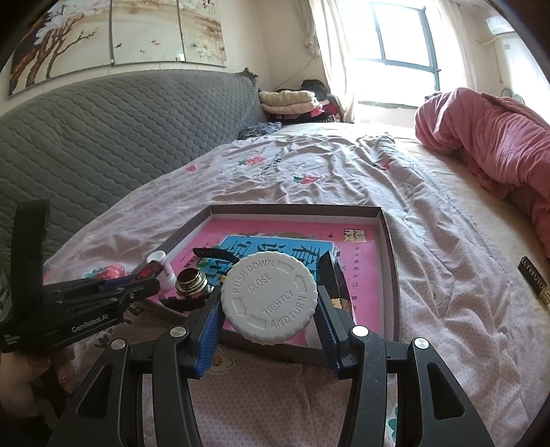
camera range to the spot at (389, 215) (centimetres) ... 29.0
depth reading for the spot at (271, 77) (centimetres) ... 222.6
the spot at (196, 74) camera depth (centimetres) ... 95.2
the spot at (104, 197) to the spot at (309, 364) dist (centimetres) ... 79.2
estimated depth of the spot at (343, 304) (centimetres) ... 14.2
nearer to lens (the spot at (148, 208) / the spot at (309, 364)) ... spot at (309, 364)
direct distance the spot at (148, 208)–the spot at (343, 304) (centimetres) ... 52.4
